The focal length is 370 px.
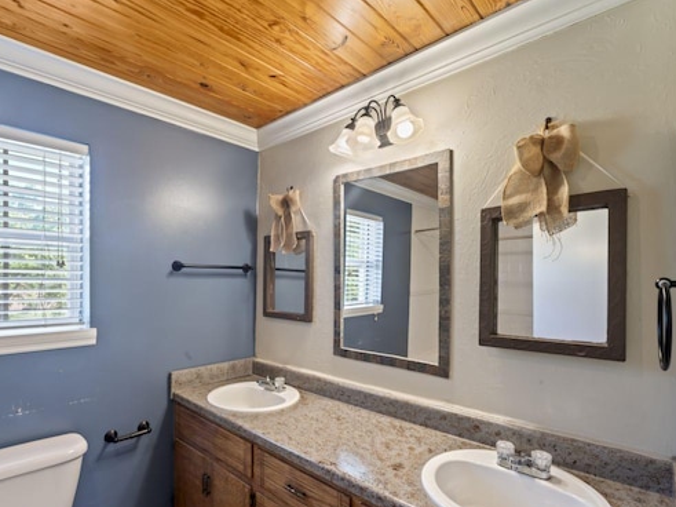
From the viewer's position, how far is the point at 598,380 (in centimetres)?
124

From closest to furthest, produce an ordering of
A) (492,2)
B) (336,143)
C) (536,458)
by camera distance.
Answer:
(536,458)
(492,2)
(336,143)

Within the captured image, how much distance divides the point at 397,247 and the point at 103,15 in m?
1.49

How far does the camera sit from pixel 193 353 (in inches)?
82.2

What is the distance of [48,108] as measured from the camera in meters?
1.61

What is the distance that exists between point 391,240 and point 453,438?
2.87ft

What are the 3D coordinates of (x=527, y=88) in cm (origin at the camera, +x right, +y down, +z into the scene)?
(68, -59, 144)

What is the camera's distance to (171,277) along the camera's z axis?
2.01m

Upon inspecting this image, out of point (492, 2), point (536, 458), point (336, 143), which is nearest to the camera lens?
point (536, 458)

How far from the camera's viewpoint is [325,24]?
1457mm

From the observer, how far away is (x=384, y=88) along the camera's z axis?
1.81 metres

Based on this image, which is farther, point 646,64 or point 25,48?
point 25,48

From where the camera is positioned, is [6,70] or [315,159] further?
[315,159]

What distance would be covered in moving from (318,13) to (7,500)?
7.07ft

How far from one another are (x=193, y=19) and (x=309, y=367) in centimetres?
169

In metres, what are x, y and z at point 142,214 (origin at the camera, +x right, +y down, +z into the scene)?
(-1.04, -0.21, 1.90)

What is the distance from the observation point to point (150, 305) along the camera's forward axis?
6.29ft

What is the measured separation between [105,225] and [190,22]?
1005mm

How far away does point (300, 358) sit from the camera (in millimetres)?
2110

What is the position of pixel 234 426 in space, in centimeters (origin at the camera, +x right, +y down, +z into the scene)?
(-45, 75, 155)

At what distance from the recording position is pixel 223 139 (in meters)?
2.29

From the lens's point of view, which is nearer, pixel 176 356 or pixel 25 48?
pixel 25 48

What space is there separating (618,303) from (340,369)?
1.19 m
